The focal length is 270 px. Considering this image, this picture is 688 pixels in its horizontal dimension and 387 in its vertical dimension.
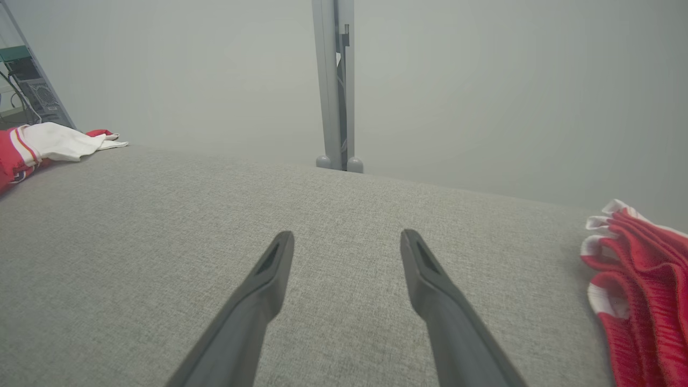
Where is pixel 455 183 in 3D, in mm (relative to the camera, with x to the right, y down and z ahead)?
(243, -21, 568)

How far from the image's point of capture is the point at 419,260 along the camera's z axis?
87 mm

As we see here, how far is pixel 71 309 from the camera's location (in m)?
0.159

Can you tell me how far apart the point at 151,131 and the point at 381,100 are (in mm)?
701

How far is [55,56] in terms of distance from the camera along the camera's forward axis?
2.408ft

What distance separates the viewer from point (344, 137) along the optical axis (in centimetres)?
61.2

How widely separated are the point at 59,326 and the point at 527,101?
608 millimetres

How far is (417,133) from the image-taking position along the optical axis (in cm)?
54.1

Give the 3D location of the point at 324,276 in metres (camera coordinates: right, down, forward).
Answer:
(-0.011, 0.055, 0.178)

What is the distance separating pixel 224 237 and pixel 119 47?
2.480 feet

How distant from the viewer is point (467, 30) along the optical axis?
1.369ft

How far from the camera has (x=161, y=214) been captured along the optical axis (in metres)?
0.242

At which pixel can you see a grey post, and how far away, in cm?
(334,81), 53.9 cm

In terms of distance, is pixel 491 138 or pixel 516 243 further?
pixel 491 138

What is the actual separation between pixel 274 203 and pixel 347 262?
104 mm

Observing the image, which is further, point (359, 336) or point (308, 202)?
point (308, 202)

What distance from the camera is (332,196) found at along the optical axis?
0.884 feet
